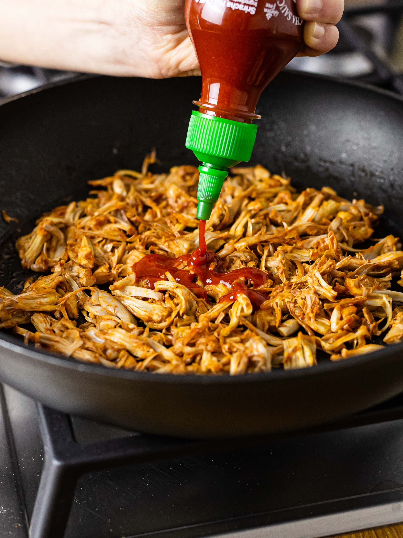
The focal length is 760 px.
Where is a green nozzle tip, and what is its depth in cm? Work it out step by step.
Location: (208, 190)
Edges: (201, 220), (214, 168)
Size in pixels = sqrt((214 - 201)^2 + (220 - 168)^2) = 54 px
True size: about 3.0 cm
Depth = focal length * true size / size in pixels = 760 * 3.0 / 54 = 42.2 cm
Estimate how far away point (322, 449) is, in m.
0.433
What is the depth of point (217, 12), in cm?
40.0
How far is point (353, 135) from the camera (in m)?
0.590
